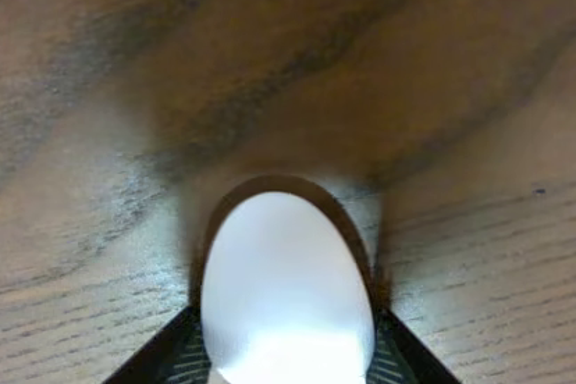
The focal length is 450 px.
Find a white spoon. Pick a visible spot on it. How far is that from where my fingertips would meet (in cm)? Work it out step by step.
Where the fingertips would meet: at (284, 343), depth ≈ 9.5 cm
White spoon: at (287, 316), depth ≈ 8.5 cm
Forward = object depth - fingertip depth = 8.5 - 9.5 = -1.0 cm
Right of the fingertips ≈ 0.1 cm
Down from the fingertips ≈ -0.9 cm
Total distance = sqrt(forward^2 + right^2 + down^2) = sqrt((-1.0)^2 + 0.1^2 + (-0.9)^2) = 1.3 cm
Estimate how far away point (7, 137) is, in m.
0.077
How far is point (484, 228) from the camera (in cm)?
8.2
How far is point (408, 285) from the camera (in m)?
0.089
